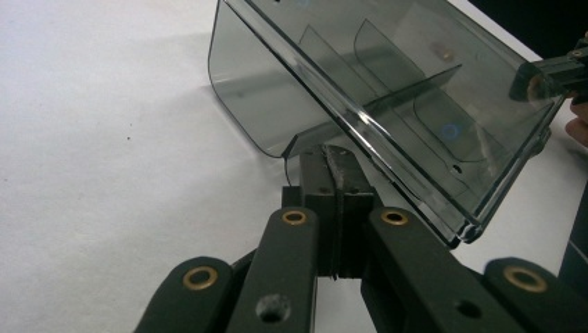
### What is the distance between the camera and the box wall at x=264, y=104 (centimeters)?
12.7

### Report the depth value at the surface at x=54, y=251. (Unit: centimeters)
8.8

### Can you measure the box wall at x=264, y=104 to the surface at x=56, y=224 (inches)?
3.3

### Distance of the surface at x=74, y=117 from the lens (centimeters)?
11.4

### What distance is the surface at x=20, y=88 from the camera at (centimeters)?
11.2

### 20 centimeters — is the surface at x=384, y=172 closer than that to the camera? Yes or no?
Yes

